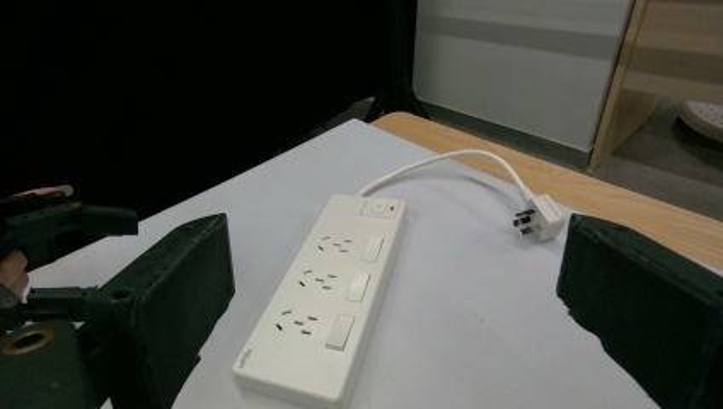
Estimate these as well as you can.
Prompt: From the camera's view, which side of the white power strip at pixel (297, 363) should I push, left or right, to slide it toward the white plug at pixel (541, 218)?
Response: left

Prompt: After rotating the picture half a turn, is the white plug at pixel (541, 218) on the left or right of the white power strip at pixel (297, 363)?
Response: left

